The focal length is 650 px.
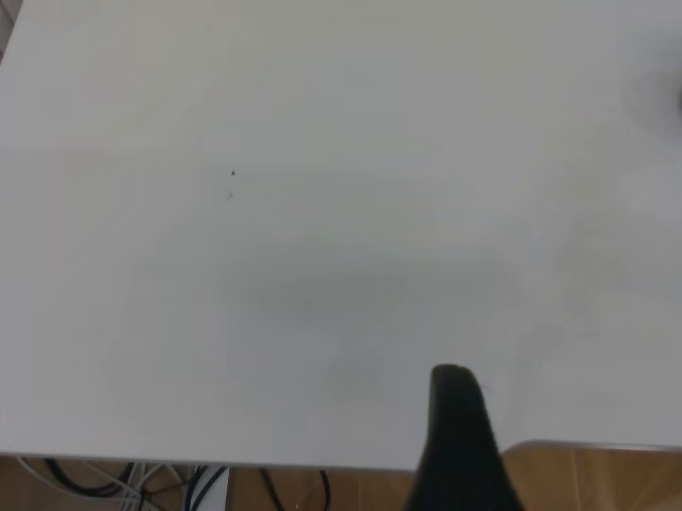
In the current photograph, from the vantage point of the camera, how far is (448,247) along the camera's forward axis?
1.725ft

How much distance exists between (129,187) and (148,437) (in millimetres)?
204

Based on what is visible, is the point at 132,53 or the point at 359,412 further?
the point at 132,53

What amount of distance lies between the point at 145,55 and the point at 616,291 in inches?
17.84

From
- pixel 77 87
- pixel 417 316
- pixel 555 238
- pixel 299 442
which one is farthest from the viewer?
pixel 77 87

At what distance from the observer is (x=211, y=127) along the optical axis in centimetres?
56.5

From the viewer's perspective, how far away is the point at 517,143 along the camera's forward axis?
574 millimetres

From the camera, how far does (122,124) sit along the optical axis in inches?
22.11

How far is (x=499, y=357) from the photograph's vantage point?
19.22 inches

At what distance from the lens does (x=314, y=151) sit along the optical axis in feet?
1.837

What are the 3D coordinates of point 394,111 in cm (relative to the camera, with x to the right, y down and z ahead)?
(4.1, -13.6, 58.3)

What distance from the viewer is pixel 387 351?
0.485 meters

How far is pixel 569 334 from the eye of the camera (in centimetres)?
49.9

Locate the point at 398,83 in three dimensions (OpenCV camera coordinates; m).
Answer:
(0.045, -0.164, 0.597)

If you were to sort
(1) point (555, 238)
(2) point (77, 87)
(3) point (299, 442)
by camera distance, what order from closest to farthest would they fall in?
(3) point (299, 442) → (1) point (555, 238) → (2) point (77, 87)

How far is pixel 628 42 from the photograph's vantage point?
2.075ft

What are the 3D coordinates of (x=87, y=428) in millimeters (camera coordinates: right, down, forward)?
(-178, 113, 451)

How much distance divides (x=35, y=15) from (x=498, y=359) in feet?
1.695

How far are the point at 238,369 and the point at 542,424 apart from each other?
222 mm

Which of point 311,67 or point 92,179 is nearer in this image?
point 92,179

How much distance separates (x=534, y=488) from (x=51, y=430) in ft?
3.551

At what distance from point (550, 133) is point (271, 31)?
0.274m
